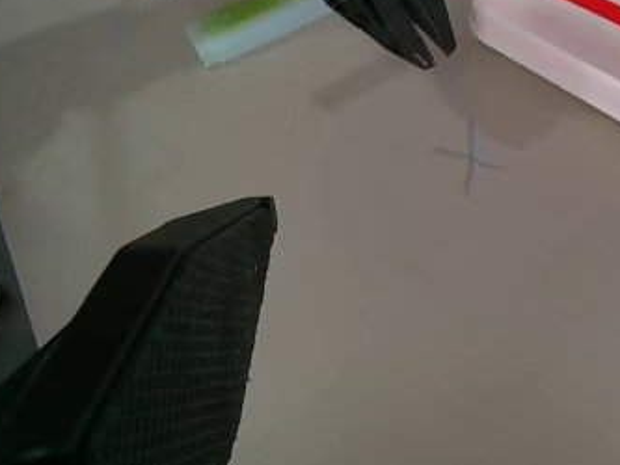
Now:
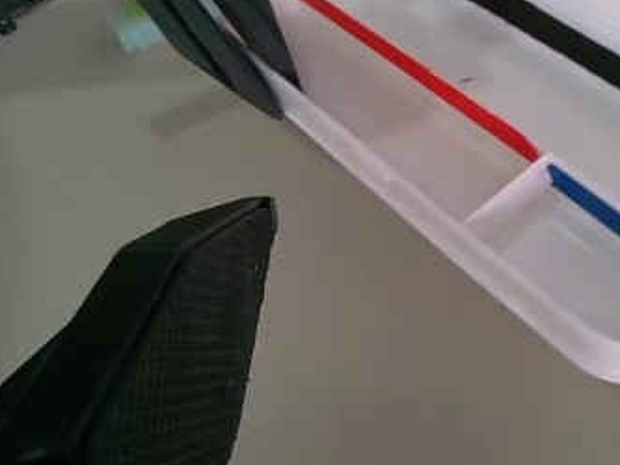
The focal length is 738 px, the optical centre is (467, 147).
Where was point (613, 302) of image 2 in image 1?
out of view
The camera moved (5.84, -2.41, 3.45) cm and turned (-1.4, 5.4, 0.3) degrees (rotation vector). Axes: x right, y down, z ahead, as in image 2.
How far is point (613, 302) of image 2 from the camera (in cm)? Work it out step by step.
Match in image 1: out of view, so can't triangulate
Depth by eye ≈ 21.8 cm
